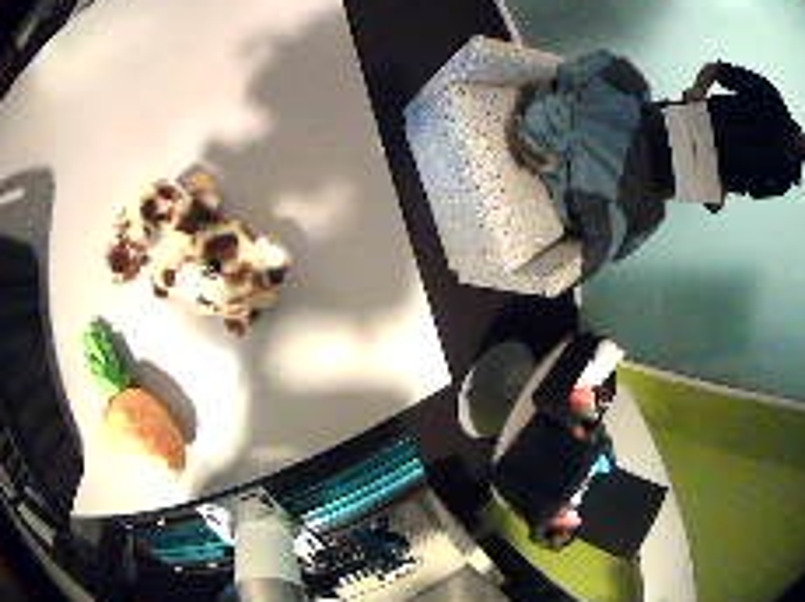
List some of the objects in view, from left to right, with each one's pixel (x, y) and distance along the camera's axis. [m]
white dotted armchair: [498, 225], 0.792 m
blue cloth: [586, 117], 0.781 m

